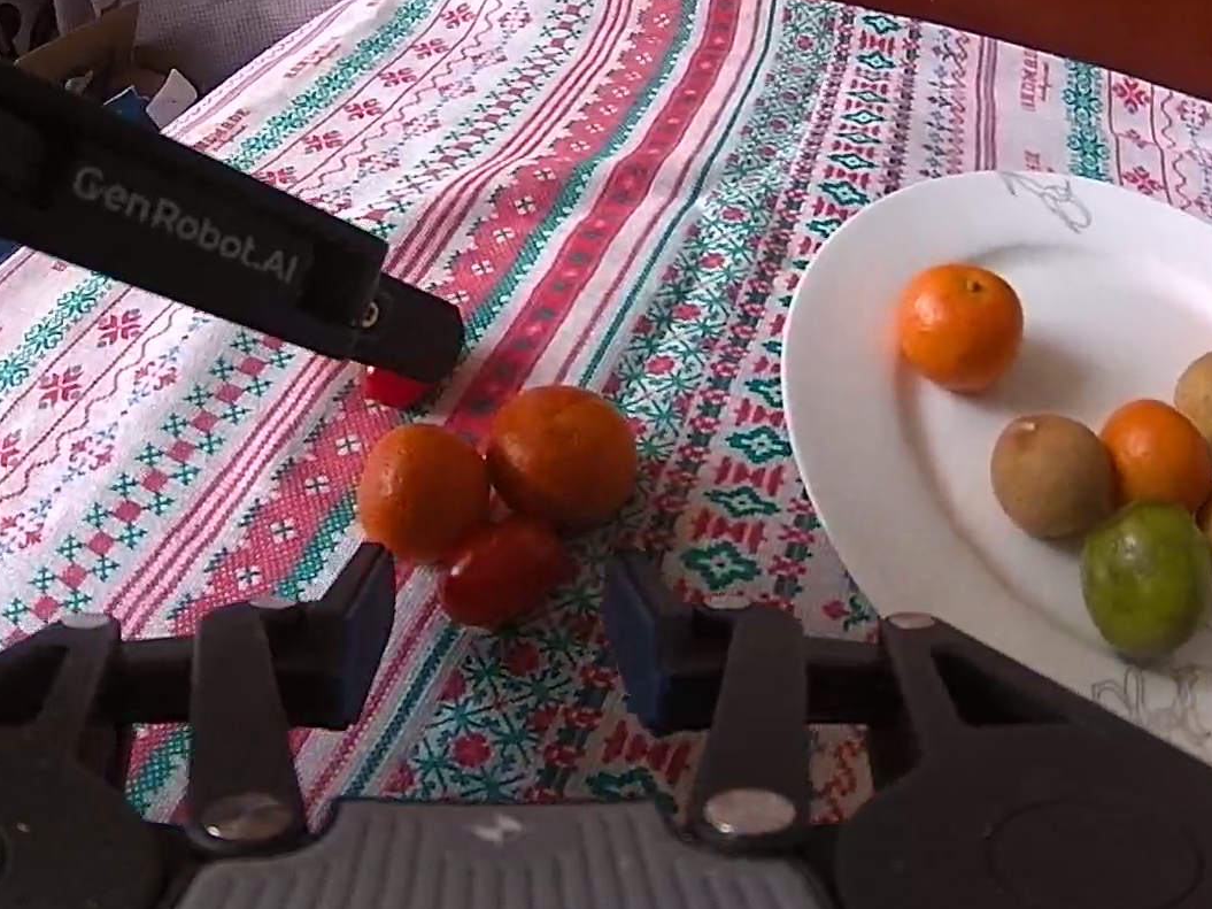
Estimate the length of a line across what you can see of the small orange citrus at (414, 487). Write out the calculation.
True size ≈ 2.7 cm
Endpoints: (368, 456), (476, 529)
Apparent size = sqrt((476 - 368)^2 + (529 - 456)^2) = 130 px
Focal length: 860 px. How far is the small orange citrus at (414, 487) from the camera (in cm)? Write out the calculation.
Depth = focal length * true size / apparent size = 860 * 2.7 / 130 = 17.9 cm
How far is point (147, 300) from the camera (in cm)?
26.2
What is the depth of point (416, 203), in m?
0.272
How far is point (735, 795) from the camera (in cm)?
5.9
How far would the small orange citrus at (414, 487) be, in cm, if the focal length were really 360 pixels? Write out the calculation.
Depth = focal length * true size / apparent size = 360 * 2.7 / 130 = 7.5 cm
